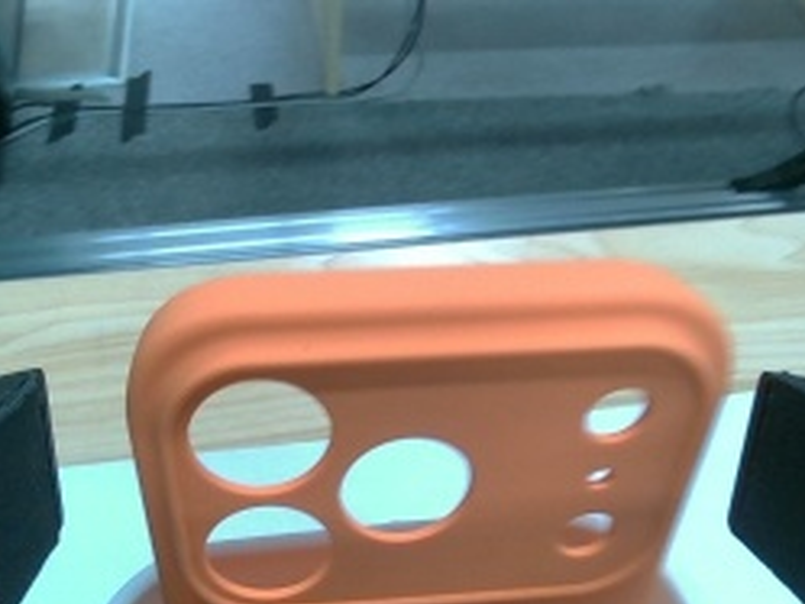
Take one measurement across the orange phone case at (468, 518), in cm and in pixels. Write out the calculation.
Physical size ≈ 7.2 cm
Endpoints: (150, 518), (674, 518)
Size in pixels = 674 - 150 = 524 px
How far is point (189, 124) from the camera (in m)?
1.44
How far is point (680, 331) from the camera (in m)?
0.08
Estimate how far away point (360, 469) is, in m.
0.23
